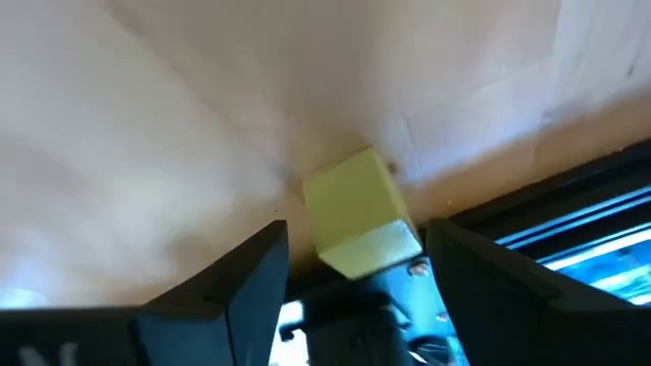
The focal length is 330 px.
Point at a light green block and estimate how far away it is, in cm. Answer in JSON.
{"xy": [364, 237], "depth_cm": 10.1}
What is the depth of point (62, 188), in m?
0.098
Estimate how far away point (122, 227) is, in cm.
11.8
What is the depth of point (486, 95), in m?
0.103
